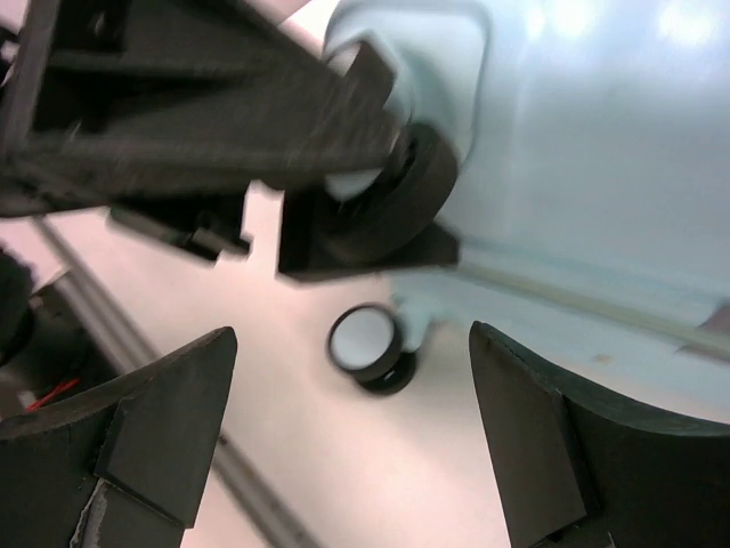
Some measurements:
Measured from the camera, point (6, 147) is 4.1 in away.
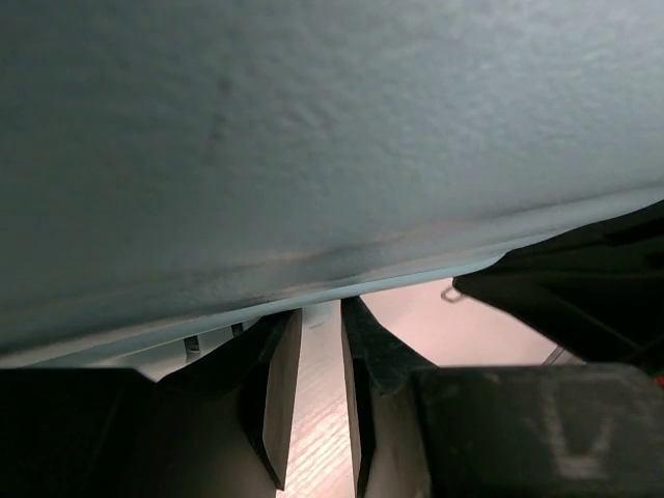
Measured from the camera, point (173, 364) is 7.8 in away.
